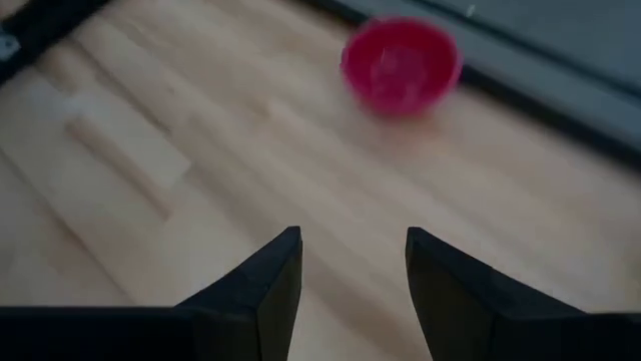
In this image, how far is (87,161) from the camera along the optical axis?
1.221ft

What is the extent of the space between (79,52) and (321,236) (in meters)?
0.424

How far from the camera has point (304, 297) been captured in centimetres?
29.4

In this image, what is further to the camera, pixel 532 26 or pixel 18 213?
pixel 532 26

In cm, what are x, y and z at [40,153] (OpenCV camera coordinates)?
(-33.4, -3.3, 38.2)

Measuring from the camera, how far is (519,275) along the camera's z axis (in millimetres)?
285

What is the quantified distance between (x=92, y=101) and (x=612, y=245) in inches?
22.92

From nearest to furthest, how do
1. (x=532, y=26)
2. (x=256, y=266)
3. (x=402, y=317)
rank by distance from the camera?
(x=256, y=266) < (x=402, y=317) < (x=532, y=26)

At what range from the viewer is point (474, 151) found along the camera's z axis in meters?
0.334

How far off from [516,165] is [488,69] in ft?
0.374

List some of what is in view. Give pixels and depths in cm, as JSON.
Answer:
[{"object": "pink bowl", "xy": [401, 64], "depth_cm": 35.3}]

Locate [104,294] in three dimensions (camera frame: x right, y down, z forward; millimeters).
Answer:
(-210, 108, 311)

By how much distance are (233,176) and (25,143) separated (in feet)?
0.888

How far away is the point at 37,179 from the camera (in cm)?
36.8

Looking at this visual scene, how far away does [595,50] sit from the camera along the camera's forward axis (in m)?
0.373

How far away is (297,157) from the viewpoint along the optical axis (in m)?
0.350

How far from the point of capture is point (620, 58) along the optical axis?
366mm

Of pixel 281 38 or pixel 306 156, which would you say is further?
pixel 281 38
